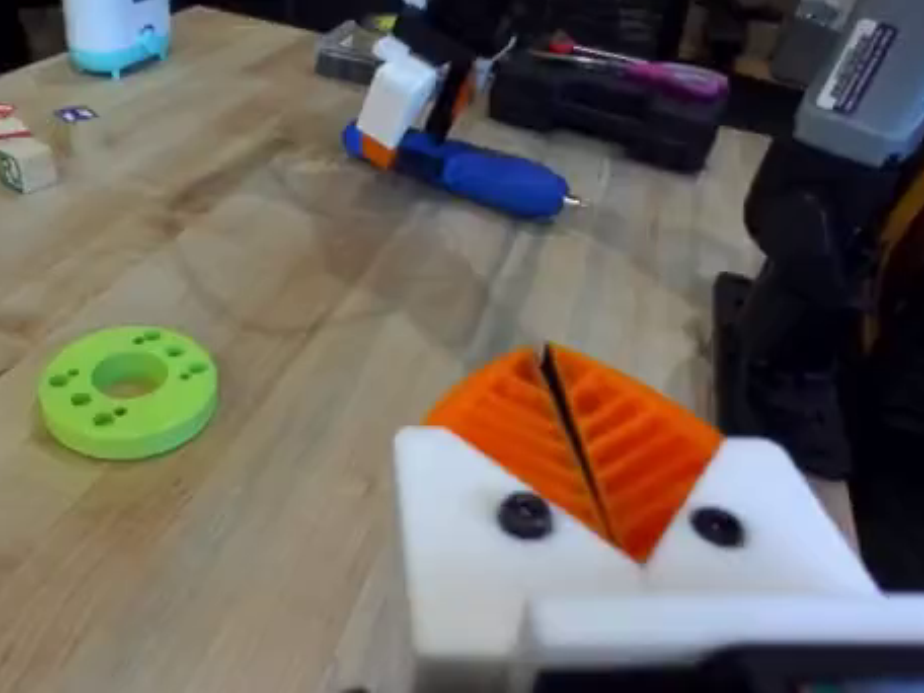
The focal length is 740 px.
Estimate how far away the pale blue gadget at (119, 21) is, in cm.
80.3
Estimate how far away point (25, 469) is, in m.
0.353
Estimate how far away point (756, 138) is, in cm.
84.9
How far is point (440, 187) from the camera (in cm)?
64.6
